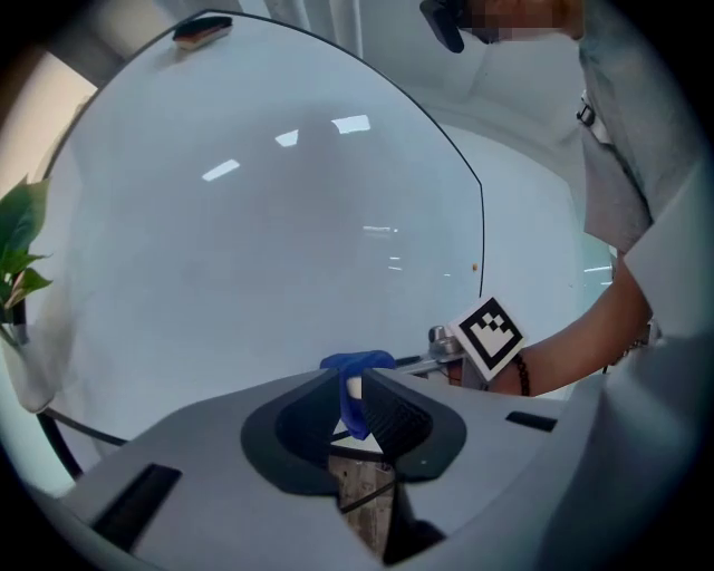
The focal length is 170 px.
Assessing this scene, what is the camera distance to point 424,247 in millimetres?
374

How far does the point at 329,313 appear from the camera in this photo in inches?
9.85

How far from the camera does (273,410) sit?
5.4 cm

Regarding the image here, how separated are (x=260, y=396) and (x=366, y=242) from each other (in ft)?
0.852

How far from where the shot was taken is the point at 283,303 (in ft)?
0.699

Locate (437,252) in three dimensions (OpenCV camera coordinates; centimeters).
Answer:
(21.4, -8.4, 40.7)

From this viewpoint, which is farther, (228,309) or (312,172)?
(312,172)

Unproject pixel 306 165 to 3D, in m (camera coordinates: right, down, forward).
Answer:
(-0.073, -0.179, 0.216)

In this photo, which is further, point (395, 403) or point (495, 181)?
point (495, 181)

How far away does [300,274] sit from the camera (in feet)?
0.734

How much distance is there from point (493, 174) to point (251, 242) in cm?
155.4

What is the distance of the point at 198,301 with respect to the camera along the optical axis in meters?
0.155

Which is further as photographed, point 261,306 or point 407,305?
point 407,305

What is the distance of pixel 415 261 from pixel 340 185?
219 mm

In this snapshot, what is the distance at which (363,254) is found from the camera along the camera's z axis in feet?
0.916

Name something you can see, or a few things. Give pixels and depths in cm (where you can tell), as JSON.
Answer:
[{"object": "cloth", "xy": [358, 363], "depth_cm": 18.7}, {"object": "eraser", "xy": [201, 27]}]

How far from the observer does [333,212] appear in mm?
245

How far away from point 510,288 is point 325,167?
3.963ft
